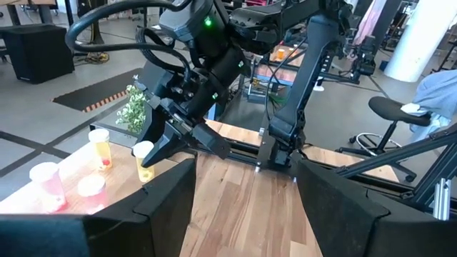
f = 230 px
**Question:** How far in the gripper's pointing direction does the yellow bottle at (143,147) lie beyond the fingertips, in inches? Roughly is fine. Number only.
**Answer:** 8

**Question:** The gripper needs to line up with the yellow bottle at (143,147); what side-to-side move does that take, in inches? Roughly is fine. Number only. Use signs: + is right.
**Answer:** -5

